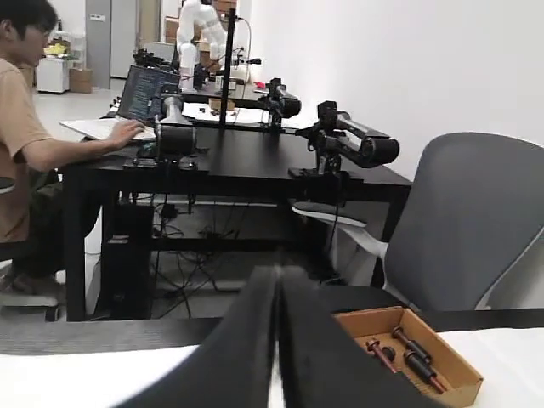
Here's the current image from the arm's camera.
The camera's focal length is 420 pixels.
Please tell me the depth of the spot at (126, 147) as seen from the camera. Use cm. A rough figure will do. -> The camera is 147 cm from the spot at (126, 147).
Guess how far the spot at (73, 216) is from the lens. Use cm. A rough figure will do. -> About 128 cm.
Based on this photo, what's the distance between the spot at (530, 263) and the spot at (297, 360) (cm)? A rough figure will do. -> Roughly 114 cm in a straight line.
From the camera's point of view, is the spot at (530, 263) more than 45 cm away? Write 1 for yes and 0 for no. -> 1
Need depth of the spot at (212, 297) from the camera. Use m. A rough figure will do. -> Close to 1.97 m.
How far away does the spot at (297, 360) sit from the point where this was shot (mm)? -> 76 mm or so.
